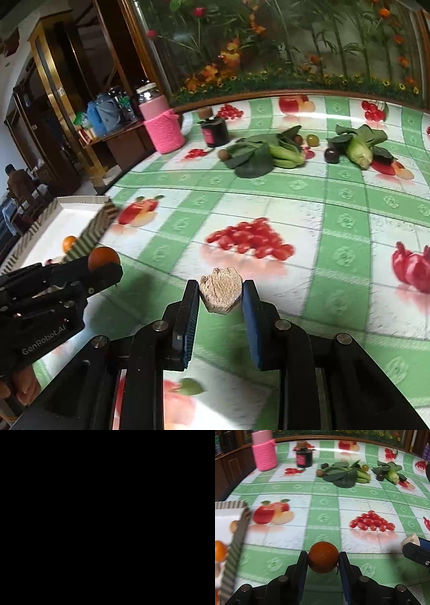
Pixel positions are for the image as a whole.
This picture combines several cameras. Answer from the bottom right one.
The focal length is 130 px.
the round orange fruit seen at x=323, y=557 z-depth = 105 mm
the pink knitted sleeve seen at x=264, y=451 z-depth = 337 mm
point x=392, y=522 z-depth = 231 mm
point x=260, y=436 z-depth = 303 mm
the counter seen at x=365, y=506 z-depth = 262 mm
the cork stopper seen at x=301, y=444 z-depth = 349 mm
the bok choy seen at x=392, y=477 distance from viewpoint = 344 mm
